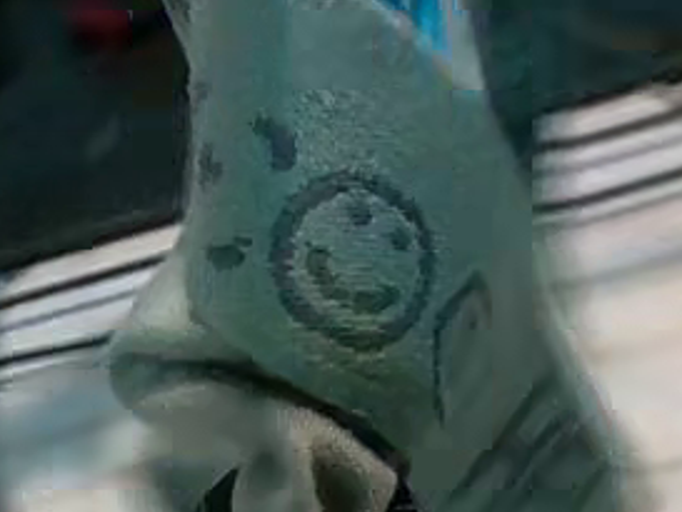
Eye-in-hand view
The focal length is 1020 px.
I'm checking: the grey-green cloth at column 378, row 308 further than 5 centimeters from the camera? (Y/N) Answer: Y
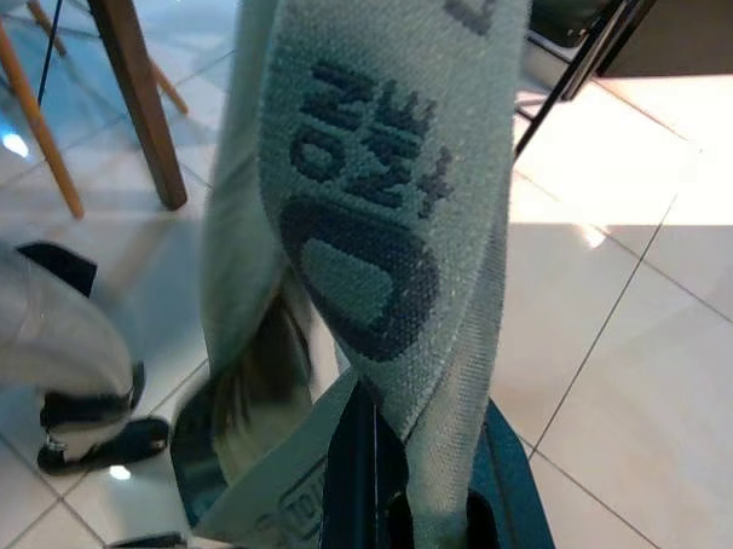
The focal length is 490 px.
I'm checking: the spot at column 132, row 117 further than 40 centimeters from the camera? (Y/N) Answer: Y
